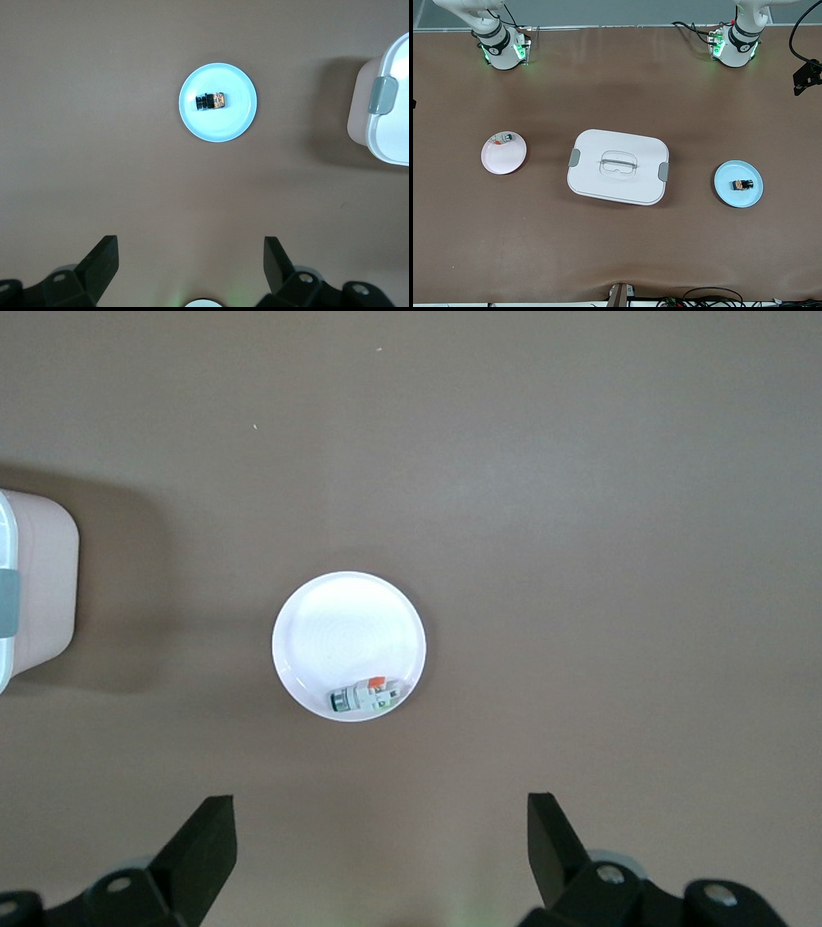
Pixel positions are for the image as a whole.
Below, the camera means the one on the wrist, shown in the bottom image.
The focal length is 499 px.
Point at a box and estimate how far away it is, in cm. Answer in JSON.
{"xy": [33, 594], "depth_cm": 50.3}
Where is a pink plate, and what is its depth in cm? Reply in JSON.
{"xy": [345, 620], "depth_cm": 60.4}
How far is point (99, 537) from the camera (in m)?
0.591
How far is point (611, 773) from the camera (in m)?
0.637
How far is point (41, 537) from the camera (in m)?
0.511
